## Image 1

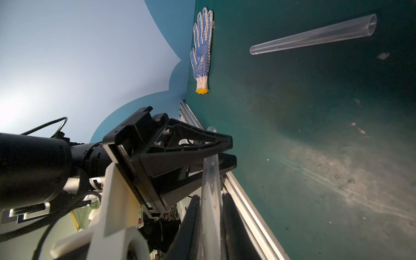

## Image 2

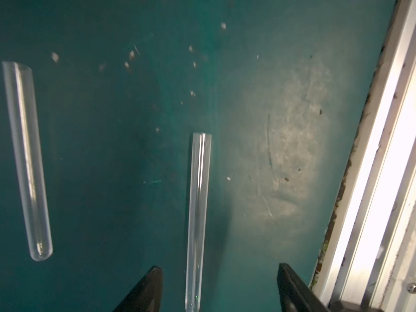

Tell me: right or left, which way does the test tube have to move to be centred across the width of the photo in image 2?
Right
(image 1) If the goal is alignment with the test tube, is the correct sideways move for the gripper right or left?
Right
